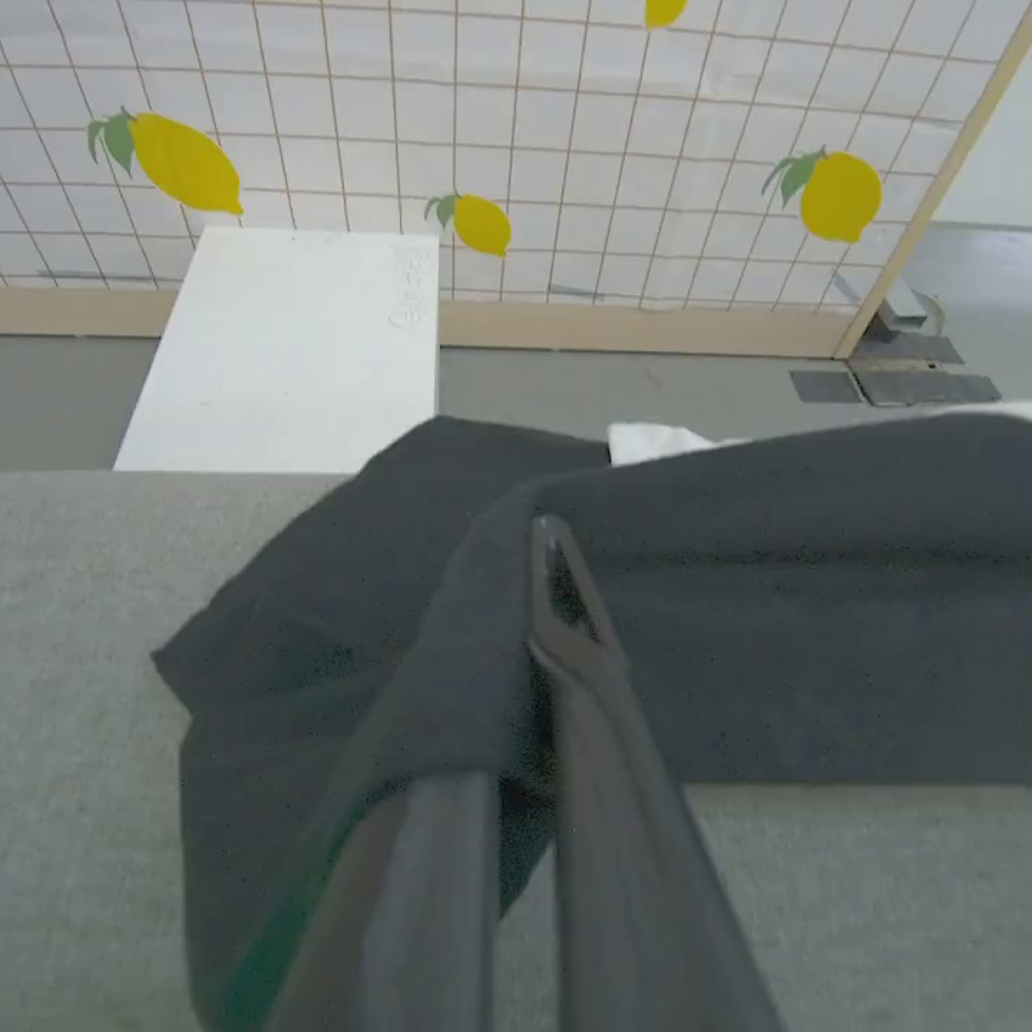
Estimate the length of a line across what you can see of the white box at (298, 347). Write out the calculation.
Actual size: about 22.4 cm
Opposite edges: (160, 344), (438, 352)
Size in pixels = sqrt((438 - 160)^2 + (352 - 344)^2) = 278 px
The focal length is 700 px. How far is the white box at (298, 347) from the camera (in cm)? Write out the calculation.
Distance from the camera = focal length * actual size / size in pixels = 700 * 22.4 / 278 = 56.4 cm
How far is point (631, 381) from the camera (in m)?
0.78
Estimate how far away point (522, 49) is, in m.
0.54
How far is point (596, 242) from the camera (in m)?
0.69
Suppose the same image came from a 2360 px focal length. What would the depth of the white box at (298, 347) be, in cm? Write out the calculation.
Distance from the camera = focal length * actual size / size in pixels = 2360 * 22.4 / 278 = 190.2 cm
